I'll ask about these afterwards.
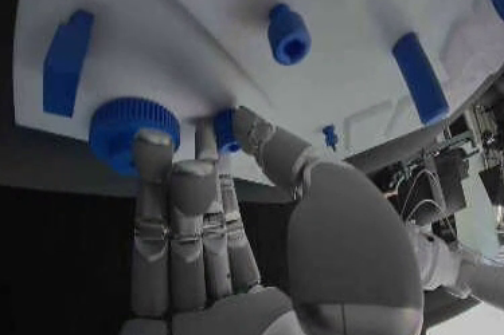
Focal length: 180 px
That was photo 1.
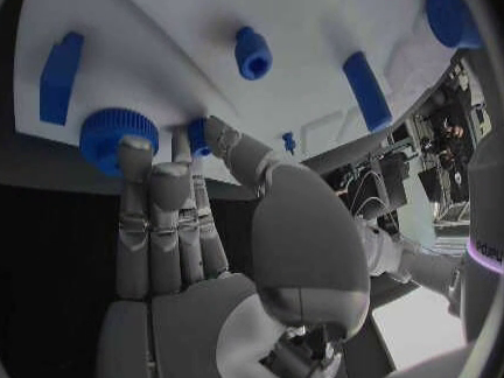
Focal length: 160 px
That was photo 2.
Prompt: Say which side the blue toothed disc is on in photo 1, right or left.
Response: left

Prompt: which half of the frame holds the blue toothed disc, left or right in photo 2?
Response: left

